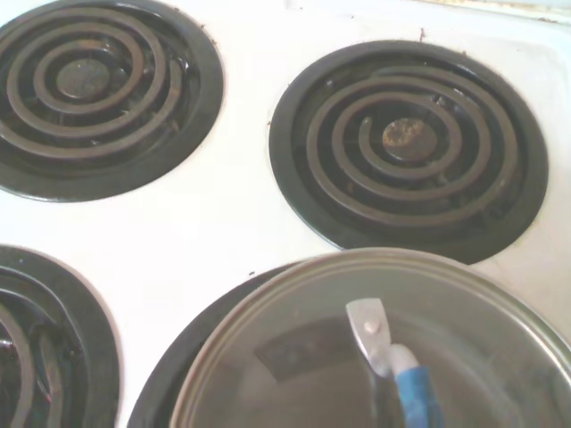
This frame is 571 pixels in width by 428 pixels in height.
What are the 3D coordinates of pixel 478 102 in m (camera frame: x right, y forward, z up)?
(0.121, 0.350, 0.075)

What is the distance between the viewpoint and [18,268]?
292 mm

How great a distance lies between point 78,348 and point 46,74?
195mm

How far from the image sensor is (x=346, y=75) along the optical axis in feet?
1.202

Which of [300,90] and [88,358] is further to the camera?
[300,90]

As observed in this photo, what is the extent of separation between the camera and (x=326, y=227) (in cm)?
30.7

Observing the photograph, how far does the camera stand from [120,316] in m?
0.291

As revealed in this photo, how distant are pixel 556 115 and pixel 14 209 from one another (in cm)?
35.0

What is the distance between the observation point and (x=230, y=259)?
0.309m

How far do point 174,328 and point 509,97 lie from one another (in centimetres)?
25.6

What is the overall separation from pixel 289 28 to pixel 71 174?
187 mm

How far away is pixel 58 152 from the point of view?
13.03 inches

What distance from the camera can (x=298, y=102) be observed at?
1.156ft

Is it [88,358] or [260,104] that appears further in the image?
[260,104]

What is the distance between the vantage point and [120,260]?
1.011ft

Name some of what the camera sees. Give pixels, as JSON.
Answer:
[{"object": "lid", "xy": [294, 358]}]

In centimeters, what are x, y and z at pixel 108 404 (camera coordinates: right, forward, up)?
(-9.0, 26.2, -9.1)
